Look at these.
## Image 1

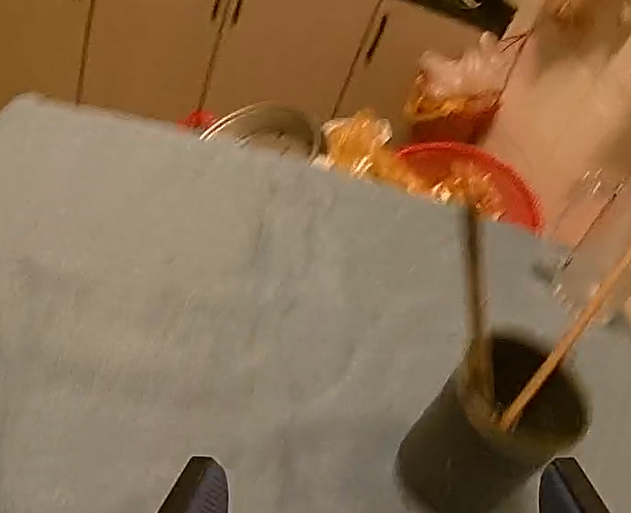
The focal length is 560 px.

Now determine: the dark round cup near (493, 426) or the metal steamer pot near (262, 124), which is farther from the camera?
the metal steamer pot
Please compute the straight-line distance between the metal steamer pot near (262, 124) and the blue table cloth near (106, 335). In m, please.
about 0.647 m
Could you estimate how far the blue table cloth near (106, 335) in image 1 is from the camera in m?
about 0.333 m
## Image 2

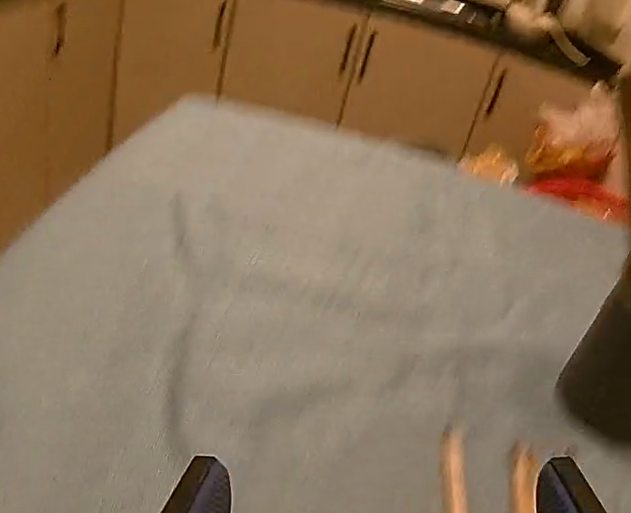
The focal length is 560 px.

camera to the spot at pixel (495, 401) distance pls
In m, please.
about 0.315 m
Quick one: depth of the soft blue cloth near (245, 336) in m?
about 0.318 m
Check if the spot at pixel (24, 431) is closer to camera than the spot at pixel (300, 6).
yes
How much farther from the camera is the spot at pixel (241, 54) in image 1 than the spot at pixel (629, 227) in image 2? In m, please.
1.141 m
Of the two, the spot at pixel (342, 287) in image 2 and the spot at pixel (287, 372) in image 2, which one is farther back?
the spot at pixel (342, 287) in image 2
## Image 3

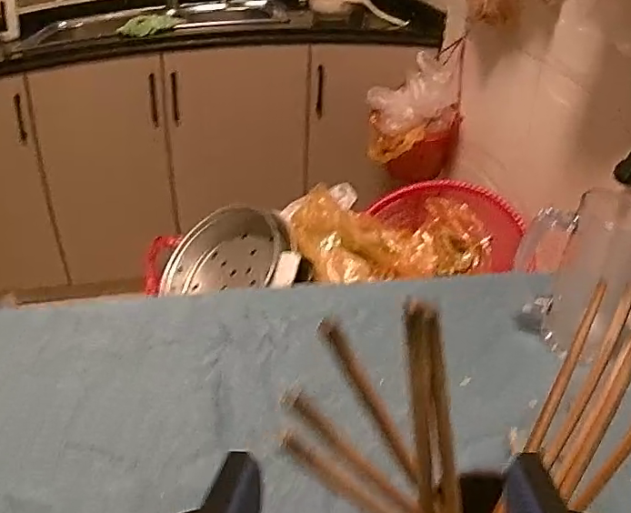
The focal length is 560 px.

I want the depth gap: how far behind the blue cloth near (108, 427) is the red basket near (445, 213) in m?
about 0.555 m
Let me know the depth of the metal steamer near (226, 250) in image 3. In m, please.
about 0.920 m
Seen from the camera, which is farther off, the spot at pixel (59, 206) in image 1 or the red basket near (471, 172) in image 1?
the red basket near (471, 172) in image 1
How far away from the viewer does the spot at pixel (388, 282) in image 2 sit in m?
about 0.393 m
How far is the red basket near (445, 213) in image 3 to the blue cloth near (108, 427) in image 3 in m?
about 0.709 m
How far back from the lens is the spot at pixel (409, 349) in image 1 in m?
about 0.409 m
